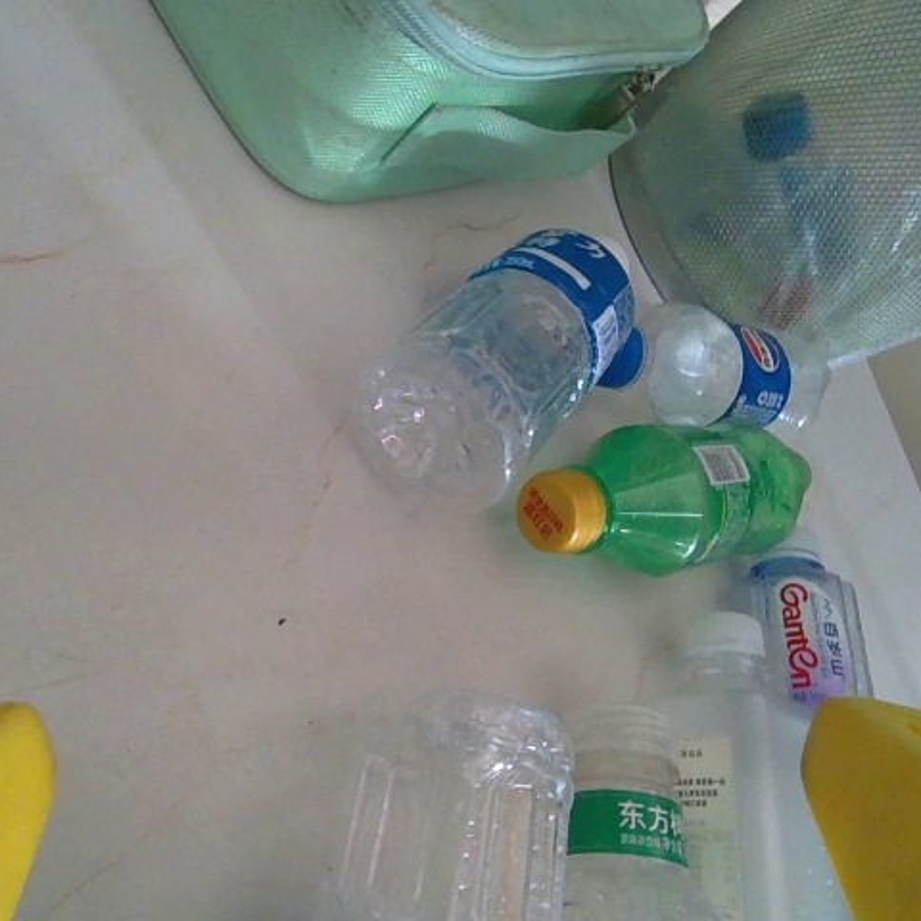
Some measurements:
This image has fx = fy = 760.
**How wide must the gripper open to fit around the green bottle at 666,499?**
5.7 centimetres

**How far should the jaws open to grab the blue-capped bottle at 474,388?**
5.8 centimetres

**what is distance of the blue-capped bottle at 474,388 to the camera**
23.0 centimetres

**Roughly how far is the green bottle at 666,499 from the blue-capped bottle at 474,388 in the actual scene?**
9.6 centimetres

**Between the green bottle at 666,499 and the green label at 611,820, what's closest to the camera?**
The green label

